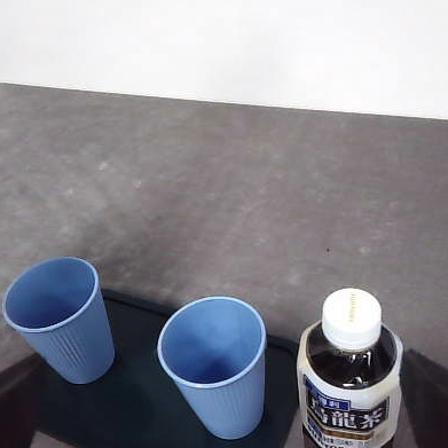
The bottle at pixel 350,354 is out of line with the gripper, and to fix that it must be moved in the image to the left.
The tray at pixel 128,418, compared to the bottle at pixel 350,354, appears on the left side in the image.
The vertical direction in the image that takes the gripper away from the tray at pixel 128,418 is up.
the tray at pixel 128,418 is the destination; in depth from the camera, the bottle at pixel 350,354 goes farther
